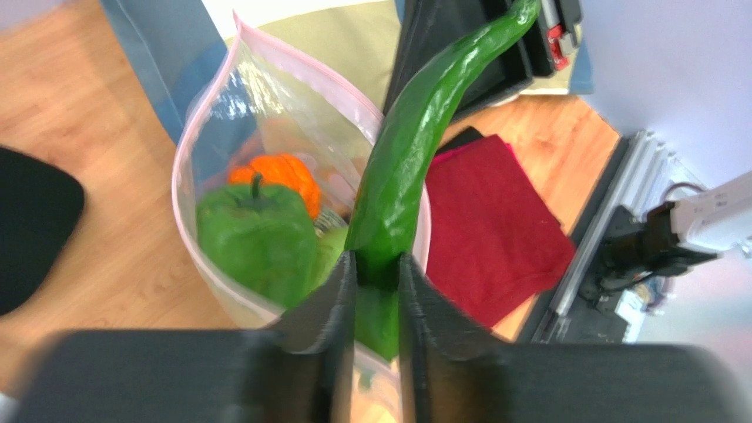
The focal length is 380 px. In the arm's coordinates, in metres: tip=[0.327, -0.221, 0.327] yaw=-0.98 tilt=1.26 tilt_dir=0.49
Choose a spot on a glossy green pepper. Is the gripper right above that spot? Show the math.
Glossy green pepper: pixel (419, 116)
Where the gripper would land: (379, 263)
Gap right in the picture ≈ 0.003 m
Gap up in the picture ≈ 0.045 m
Picture right, in the arm's axes = (cos(yaw), sin(yaw)) = (cos(-0.98), sin(-0.98)) = (0.557, -0.830)
Picture up, in the arm's axes = (-sin(yaw), cos(yaw)) = (0.830, 0.557)
Move = gap right × picture right + gap up × picture up = 0.003 × (0.557, -0.830) + 0.045 × (0.830, 0.557) = (0.039, 0.023) m
New position = tip + move = (0.327, -0.221) + (0.039, 0.023) = (0.366, -0.198) m
Distance to move = √(0.039² + 0.023²) = 0.045 m
Lined up (within 0.02 m)? 0.045 ≥ 0.02, so no
